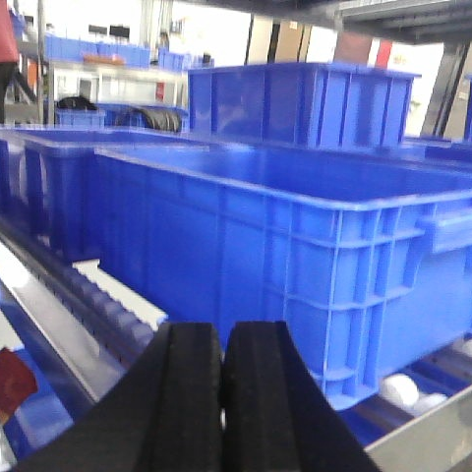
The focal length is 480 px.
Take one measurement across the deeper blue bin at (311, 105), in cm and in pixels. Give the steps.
True size ≈ 49.3 cm
Edge pixels: (190, 105), (408, 105)
Apparent size = 408 - 190 = 218 px
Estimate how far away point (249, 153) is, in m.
0.789
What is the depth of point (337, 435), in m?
0.074
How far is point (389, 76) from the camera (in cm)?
99.0
